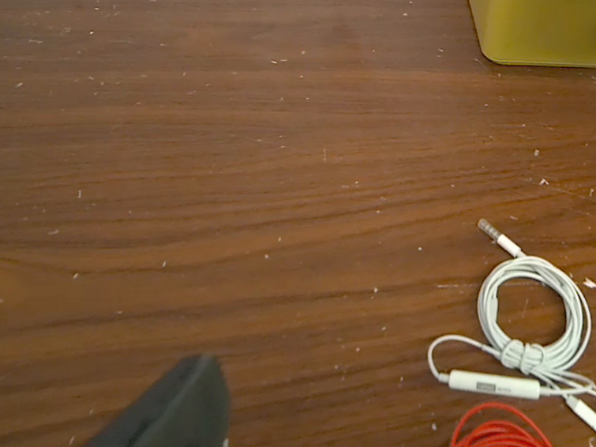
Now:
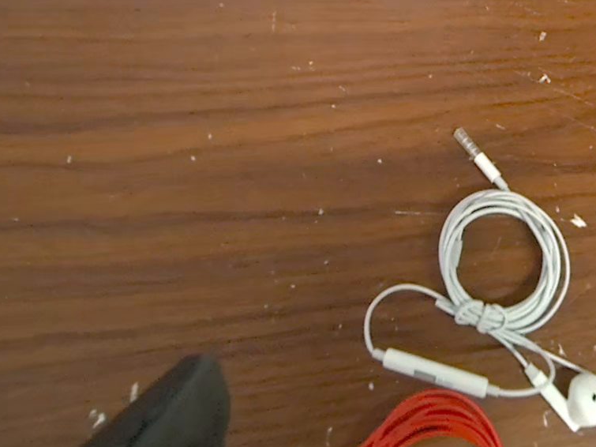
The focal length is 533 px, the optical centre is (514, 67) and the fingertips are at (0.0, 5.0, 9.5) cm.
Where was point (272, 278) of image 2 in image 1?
[339, 344]
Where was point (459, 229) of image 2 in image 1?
[493, 288]
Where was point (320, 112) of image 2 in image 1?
[367, 216]
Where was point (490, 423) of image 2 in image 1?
[545, 437]
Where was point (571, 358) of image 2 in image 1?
out of view
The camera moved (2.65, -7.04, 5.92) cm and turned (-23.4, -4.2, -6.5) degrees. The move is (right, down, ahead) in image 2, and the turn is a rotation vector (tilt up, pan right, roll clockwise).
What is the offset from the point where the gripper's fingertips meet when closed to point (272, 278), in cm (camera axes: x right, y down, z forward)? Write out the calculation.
Match in image 1: (339, 344)
Lens distortion: small
With the camera's turn undone = (339, 344) rotated by (23.4, 4.2, 6.5) degrees = (383, 86)
Parallax in y = 86 - 278 = -192 px
Pixels from centre = 86 - 67 = 19 px
Depth = (focal length · move down - pixels from centre · move ahead) / parallax = (533 · (-7.04) - 19 · 5.92) / (-192) = (-3752.32 - 112.48) / (-192) = -3864.8 / (-192) = 20.1 cm
Right of the camera ≈ -9.1 cm
Down from the camera ≈ 7.4 cm
Offset = (right, down, depth) - fingertips = (-9.1, 7.4, 20.1) - (0.0, 5.0, 9.5) = (-9.1, 2.4, 10.6) cm
Between the fingers? no
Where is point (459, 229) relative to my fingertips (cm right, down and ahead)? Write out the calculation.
Match in image 1: (493, 288)
Lens distortion: small
With the camera's turn undone = (493, 288) rotated by (23.4, 4.2, 6.5) degrees = (522, 58)
Parallax in y = 58 - 229 = -171 px
Pixels from centre = 58 - 67 = -9 px
Depth = (focal length · move down - pixels from centre · move ahead) / parallax = (533 · (-7.04) - (-9) · 5.92) / (-171) = (-3752.32 - (-53.28)) / (-171) = -3699.04 / (-171) = 21.6 cm
Right of the camera ≈ -2.2 cm
Down from the camera ≈ 6.1 cm
Offset = (right, down, depth) - fingertips = (-2.2, 6.1, 21.6) - (0.0, 5.0, 9.5) = (-2.2, 1.1, 12.1) cm
Between the fingers? no
